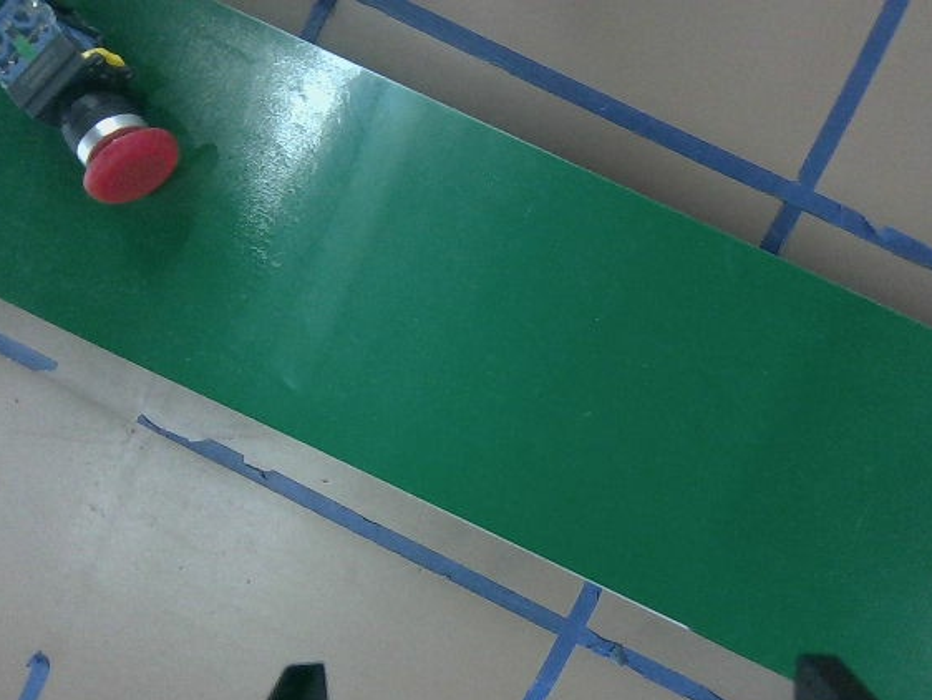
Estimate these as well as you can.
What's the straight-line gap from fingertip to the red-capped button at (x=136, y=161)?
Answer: 25.4 cm
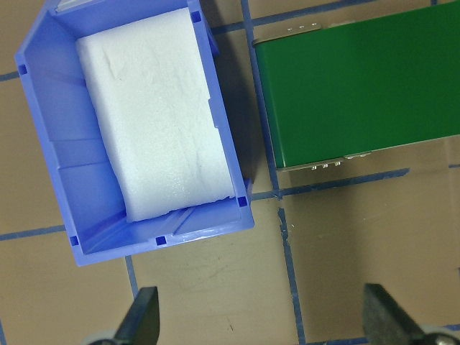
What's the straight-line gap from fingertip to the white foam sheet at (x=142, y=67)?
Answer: 36.7 cm
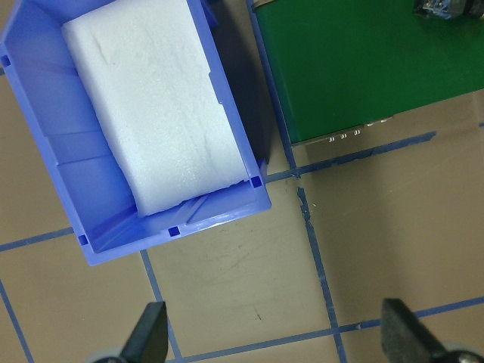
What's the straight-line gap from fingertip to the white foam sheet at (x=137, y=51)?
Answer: 37.2 cm
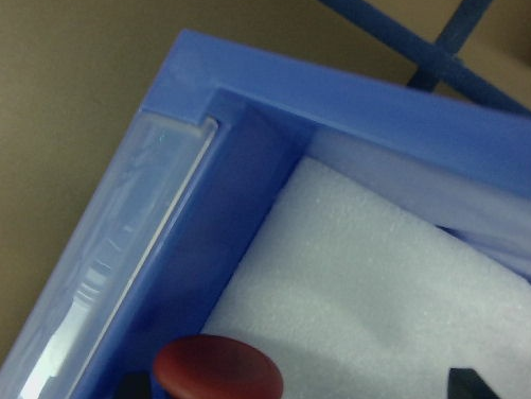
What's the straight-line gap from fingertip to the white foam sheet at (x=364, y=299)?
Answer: 3.7 cm
